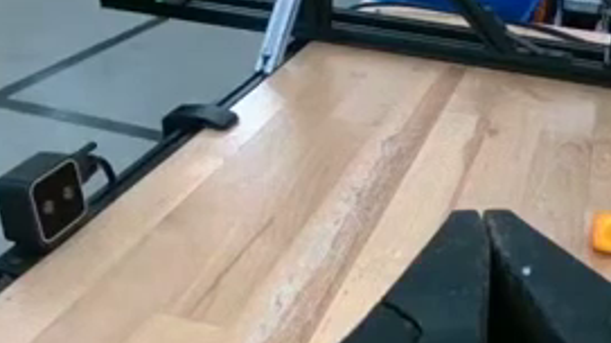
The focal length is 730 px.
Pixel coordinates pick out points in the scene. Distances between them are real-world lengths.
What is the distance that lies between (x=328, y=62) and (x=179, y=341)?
17.24 inches

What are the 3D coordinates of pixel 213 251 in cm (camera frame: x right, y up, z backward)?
(-5.8, -5.1, -49.6)

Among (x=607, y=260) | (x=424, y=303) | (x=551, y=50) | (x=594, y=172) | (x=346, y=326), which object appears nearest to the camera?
(x=424, y=303)

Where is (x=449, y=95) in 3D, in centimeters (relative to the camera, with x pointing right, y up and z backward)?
(14.5, 7.6, -71.7)

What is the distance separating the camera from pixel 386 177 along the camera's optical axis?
57.9 cm

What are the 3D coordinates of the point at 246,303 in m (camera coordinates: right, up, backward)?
(-0.033, -0.078, -0.450)

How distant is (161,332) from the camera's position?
1.413 ft

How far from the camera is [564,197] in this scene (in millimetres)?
549

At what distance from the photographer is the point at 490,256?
87mm

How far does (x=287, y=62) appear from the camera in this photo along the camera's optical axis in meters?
0.792

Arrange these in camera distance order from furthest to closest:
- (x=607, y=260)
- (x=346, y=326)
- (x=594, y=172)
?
(x=594, y=172) > (x=607, y=260) > (x=346, y=326)

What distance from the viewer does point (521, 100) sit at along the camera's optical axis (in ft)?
2.320

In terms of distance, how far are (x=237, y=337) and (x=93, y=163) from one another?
7.42 inches

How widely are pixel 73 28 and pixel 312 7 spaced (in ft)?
8.923

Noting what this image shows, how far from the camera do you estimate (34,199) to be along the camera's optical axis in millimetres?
474

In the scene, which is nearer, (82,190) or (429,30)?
(82,190)

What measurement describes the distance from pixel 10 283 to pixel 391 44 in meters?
0.487

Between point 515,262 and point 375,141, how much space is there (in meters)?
0.552

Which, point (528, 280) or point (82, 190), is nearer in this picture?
point (528, 280)

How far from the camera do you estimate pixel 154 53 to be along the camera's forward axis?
307.0cm

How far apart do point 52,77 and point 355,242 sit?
2565 millimetres

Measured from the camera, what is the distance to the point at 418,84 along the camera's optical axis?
74.0 cm
